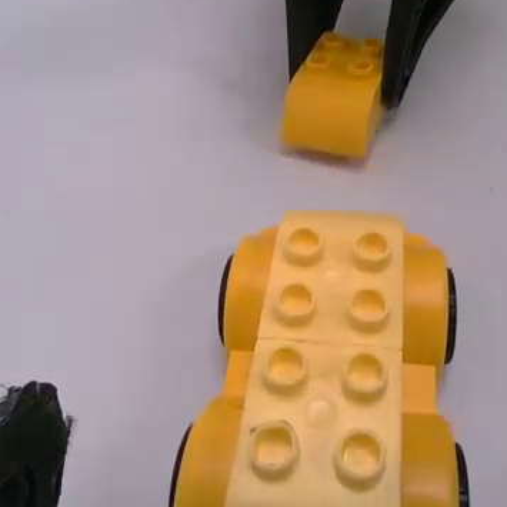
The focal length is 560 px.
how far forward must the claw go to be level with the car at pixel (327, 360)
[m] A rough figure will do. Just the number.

0.02

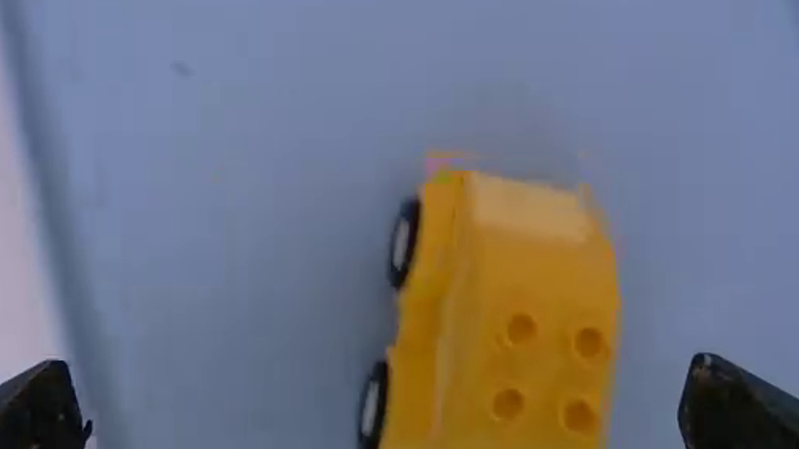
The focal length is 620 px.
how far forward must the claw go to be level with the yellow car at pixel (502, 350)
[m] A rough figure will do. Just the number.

0.03

